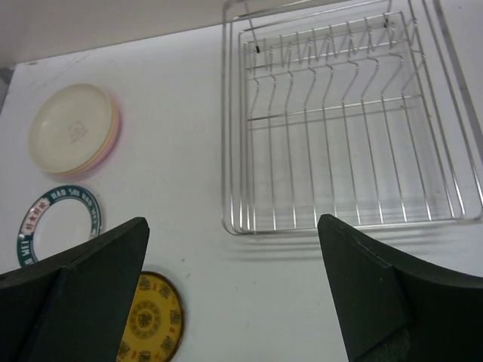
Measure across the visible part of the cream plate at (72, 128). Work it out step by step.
Physical size: about 20.1 cm
Edge pixels: (43, 169), (97, 88)
Size in the image = sqrt((97 - 43)^2 + (169 - 88)^2) = 97 px
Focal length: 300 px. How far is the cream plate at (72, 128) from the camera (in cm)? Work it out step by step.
Distance from the camera = focal length * physical size / size in the image = 300 * 20.1 / 97 = 62.2 cm
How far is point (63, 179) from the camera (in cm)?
60.9
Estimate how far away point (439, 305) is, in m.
0.06
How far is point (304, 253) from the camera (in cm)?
44.4
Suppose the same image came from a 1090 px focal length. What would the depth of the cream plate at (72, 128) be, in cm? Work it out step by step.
Distance from the camera = focal length * physical size / size in the image = 1090 * 20.1 / 97 = 225.9 cm
